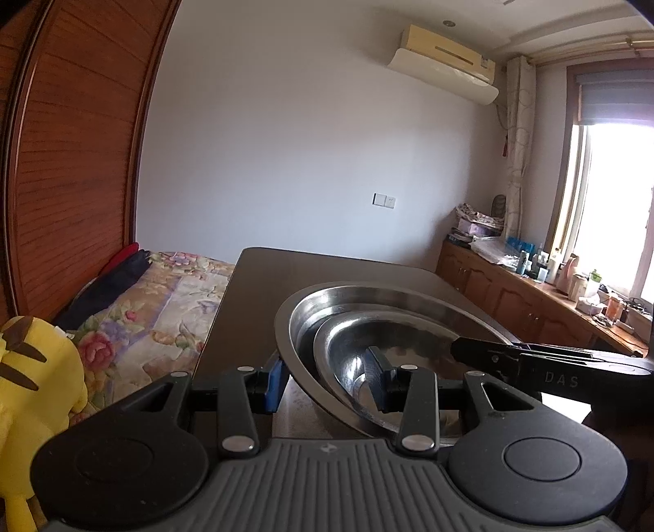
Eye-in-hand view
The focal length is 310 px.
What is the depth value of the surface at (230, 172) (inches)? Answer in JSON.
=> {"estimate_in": 71.0}
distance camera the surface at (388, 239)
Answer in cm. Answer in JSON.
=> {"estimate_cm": 212.8}
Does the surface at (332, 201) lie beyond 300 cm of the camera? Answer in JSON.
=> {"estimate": false}
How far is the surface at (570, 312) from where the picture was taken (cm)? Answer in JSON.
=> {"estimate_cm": 105.5}
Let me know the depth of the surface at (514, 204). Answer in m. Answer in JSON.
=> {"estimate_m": 1.762}
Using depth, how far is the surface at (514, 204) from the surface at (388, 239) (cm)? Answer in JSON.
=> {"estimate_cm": 94.6}
